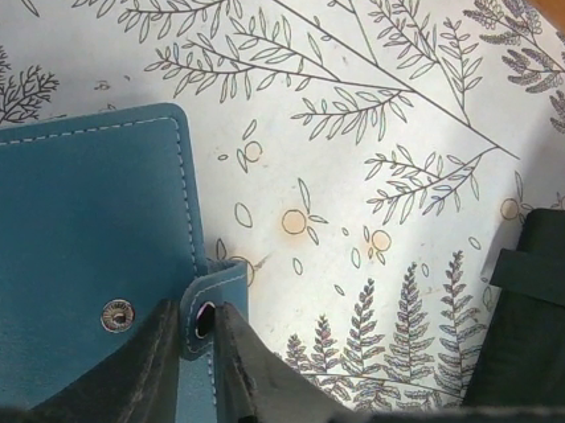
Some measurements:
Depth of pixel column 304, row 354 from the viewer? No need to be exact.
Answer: Approximately 0.19 m.
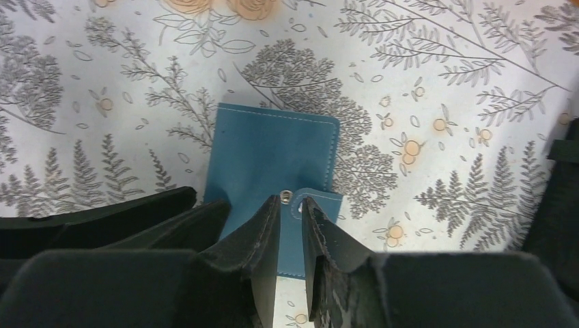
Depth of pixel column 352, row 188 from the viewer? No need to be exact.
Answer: Approximately 0.20 m.
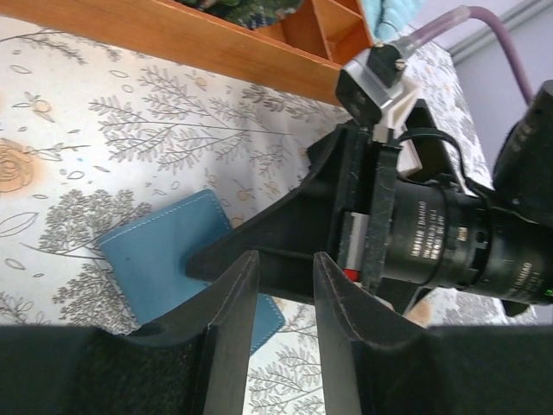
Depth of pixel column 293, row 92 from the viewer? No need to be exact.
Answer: Approximately 0.36 m.
